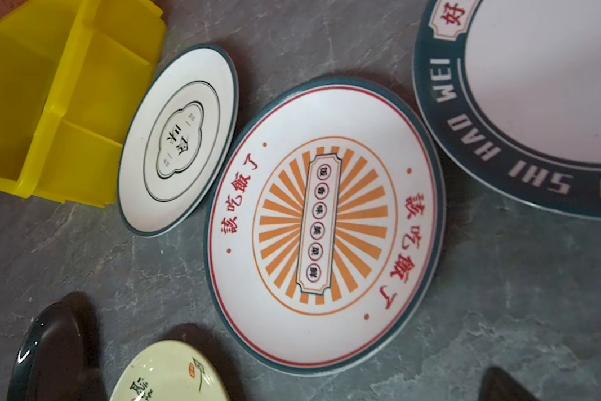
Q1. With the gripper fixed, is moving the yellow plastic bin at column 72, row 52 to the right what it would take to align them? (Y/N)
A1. Y

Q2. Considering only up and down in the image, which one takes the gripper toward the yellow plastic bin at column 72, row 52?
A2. up

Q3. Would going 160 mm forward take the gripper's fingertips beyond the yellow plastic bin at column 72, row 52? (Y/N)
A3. N

